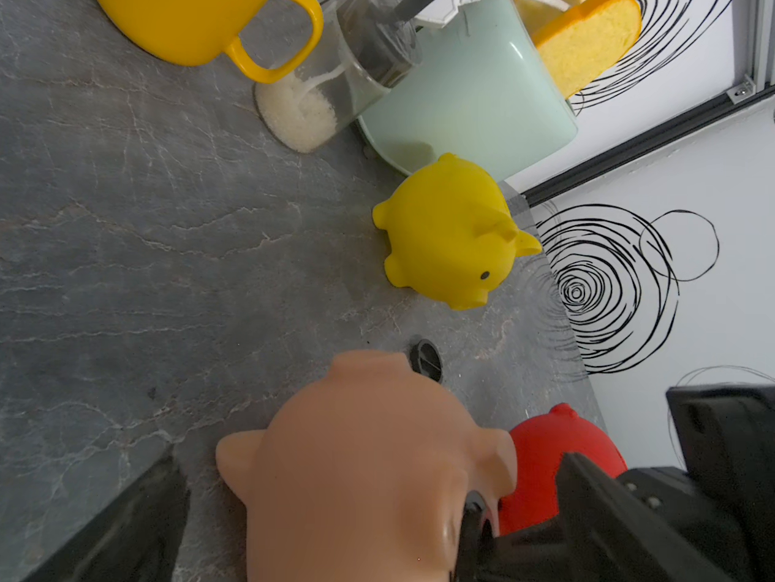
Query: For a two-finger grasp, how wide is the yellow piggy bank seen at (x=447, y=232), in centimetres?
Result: 11.2 cm
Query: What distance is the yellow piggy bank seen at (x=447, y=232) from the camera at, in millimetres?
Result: 312 mm
